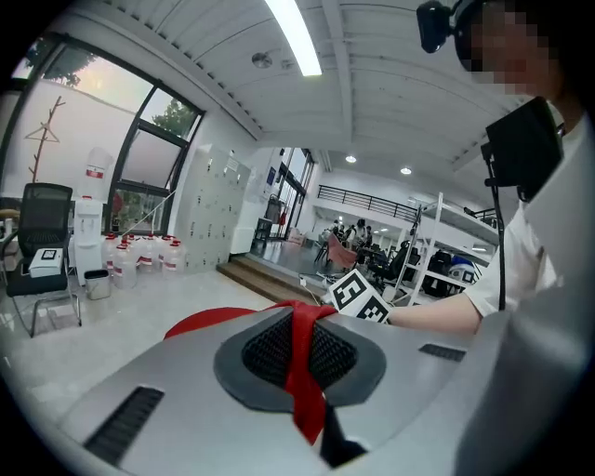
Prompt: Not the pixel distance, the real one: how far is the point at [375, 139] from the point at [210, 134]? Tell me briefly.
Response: Somewhere around 2.67 m.

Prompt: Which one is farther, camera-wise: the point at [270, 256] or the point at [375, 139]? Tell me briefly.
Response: That's the point at [270, 256].

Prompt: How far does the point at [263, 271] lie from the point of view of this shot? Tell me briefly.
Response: Somewhere near 2.26 m.

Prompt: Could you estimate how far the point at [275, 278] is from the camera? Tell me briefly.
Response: Somewhere near 2.17 m.

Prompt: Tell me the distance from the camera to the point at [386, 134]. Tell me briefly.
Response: The depth is 1.62 m.

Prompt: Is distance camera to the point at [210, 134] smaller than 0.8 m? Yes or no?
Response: No.

